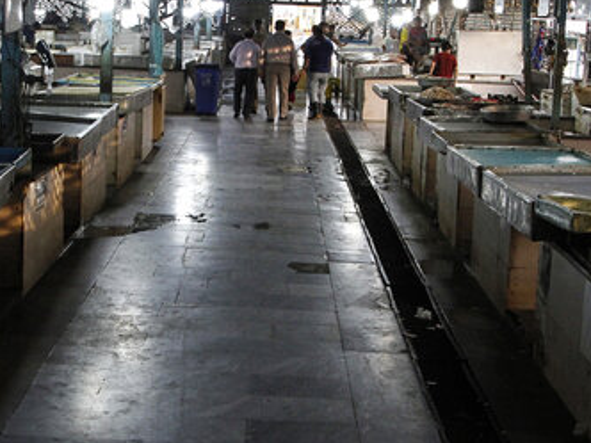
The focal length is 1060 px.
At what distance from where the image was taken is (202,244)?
10.1 m

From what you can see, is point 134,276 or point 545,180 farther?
point 134,276

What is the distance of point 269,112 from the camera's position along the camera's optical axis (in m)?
20.3

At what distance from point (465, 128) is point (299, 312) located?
330cm

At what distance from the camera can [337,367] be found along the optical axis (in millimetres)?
6852

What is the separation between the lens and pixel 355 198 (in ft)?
43.2

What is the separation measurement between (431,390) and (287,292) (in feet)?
7.03

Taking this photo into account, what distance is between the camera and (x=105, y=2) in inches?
582

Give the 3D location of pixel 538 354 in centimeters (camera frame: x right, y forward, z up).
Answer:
(161, 705, -88)

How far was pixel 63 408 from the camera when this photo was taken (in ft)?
19.5

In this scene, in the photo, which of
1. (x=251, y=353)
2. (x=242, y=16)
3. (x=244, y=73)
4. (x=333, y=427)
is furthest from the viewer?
(x=242, y=16)

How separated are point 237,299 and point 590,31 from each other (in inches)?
598

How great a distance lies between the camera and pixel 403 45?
29.6m

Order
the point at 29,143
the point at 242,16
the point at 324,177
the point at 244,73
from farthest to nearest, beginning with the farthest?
the point at 242,16, the point at 244,73, the point at 324,177, the point at 29,143

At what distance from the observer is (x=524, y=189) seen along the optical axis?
266 inches

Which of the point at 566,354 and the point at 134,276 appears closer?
the point at 566,354

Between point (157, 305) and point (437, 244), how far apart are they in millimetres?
3713

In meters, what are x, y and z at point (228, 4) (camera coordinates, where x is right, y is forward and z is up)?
(-2.59, 41.00, 8.41)

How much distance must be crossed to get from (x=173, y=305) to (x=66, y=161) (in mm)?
1695

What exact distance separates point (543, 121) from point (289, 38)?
9.12 m

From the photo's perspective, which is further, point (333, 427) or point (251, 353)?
point (251, 353)

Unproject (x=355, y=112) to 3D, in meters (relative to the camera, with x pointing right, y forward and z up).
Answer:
(1.25, 22.31, 2.28)

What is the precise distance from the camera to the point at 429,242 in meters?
10.9
